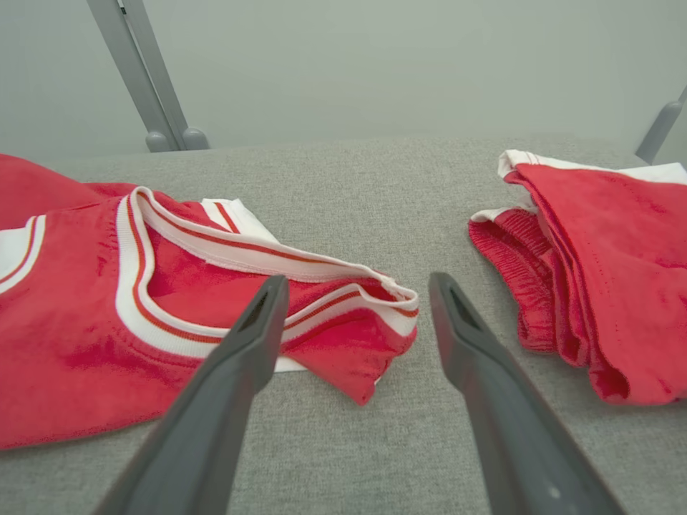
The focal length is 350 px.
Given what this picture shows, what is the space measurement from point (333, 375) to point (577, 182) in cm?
17.6

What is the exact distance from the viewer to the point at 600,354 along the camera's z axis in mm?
143

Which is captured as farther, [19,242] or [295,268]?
[19,242]

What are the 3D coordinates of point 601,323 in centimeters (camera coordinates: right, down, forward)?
(10.8, 2.8, 14.5)

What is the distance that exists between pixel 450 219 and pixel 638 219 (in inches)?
4.32

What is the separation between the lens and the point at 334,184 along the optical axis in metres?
0.291

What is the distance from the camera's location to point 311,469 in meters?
0.150

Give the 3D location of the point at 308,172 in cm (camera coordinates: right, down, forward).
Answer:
(-3.1, -7.4, 30.7)

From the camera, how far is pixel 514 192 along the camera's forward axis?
27.9 cm

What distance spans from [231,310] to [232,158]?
0.211 m

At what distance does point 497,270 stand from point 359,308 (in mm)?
111

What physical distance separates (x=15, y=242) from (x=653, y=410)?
1.188 ft

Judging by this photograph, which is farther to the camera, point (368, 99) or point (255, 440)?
point (368, 99)

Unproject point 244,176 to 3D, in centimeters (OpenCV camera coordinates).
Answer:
(-8.7, -7.1, 30.6)

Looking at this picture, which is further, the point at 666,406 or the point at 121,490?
the point at 666,406

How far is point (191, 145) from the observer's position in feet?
2.147

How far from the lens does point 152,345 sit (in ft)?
0.518

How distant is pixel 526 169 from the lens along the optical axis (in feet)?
0.658

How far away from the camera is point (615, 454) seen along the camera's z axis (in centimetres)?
15.3

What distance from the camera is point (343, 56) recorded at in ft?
1.878

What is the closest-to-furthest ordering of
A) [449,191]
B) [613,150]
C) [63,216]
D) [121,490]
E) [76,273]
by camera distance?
[121,490]
[76,273]
[63,216]
[449,191]
[613,150]

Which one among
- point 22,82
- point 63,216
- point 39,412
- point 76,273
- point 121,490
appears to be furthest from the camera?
point 22,82

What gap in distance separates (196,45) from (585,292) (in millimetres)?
621
